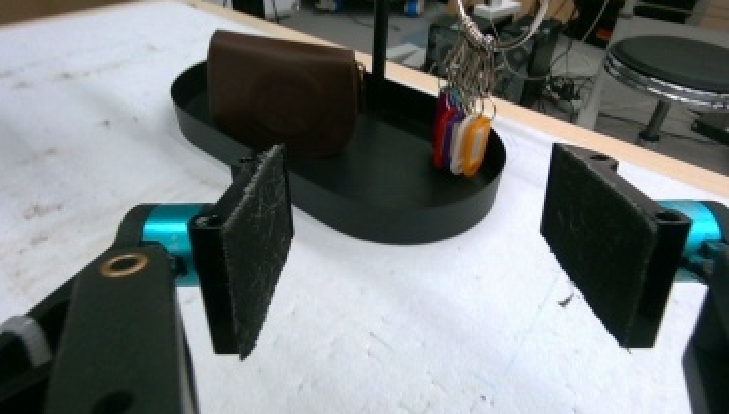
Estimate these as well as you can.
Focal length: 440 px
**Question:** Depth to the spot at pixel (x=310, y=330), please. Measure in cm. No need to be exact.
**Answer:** 22 cm

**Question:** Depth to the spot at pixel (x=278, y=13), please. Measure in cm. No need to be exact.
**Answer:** 239 cm

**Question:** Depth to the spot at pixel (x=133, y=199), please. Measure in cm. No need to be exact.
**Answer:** 30 cm

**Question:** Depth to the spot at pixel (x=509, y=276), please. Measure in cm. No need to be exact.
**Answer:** 25 cm

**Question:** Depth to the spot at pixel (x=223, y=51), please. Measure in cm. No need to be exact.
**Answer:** 30 cm

